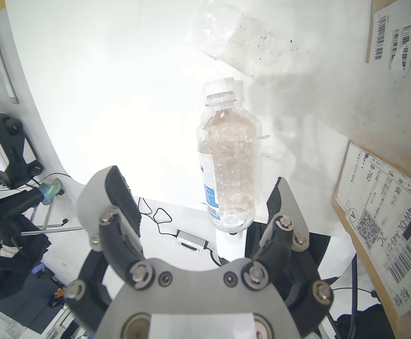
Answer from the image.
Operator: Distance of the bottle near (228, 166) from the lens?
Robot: Its depth is about 16.5 centimeters.
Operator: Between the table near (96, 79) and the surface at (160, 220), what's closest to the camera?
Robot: Should be the table near (96, 79).
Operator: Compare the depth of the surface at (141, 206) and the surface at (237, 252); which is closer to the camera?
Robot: The surface at (237, 252) is nearer the lens.
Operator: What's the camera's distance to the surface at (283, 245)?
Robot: It's roughly 7.2 centimeters from the lens.
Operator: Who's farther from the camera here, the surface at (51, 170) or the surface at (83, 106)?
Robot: Farther: the surface at (51, 170)
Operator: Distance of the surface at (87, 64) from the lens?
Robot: That's 21.2 centimeters.
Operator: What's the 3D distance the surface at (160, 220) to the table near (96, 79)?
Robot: About 129.2 centimeters, straight-line.
